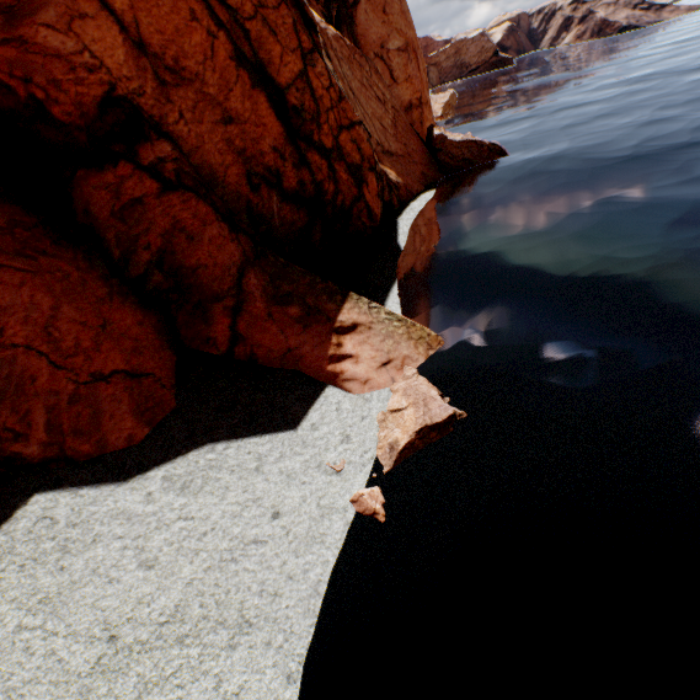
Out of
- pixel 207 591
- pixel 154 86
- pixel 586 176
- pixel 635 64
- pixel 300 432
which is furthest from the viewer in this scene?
pixel 635 64

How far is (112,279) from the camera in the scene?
37.5 feet

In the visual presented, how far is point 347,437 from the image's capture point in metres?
9.54

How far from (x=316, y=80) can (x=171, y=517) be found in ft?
57.0

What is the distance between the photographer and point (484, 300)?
13.4 m

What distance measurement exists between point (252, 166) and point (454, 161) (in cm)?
1729

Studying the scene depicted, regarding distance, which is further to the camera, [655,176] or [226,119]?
[655,176]

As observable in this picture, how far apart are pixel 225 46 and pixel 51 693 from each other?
17586mm

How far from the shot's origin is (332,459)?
903 centimetres

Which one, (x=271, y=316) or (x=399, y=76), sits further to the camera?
(x=399, y=76)

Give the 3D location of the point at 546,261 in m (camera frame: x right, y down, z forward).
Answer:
(7.37, -3.29, 14.49)

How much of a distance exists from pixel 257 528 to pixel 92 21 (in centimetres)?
1420

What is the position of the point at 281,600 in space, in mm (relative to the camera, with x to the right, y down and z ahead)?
(-1195, 4397, 6830)

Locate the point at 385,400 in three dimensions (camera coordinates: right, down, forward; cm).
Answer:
(97, 137, 1049)

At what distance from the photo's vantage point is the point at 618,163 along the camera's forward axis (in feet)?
69.5

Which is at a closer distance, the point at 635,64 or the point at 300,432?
the point at 300,432

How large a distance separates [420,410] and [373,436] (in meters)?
1.30

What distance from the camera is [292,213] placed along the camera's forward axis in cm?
1706

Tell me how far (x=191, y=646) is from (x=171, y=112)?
47.0 ft

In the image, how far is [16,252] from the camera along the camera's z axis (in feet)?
33.4

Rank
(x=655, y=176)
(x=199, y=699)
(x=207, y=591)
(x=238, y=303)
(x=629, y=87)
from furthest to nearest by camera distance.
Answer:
1. (x=629, y=87)
2. (x=655, y=176)
3. (x=238, y=303)
4. (x=207, y=591)
5. (x=199, y=699)

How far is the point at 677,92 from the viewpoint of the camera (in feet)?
101

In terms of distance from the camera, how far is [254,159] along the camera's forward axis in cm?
1540
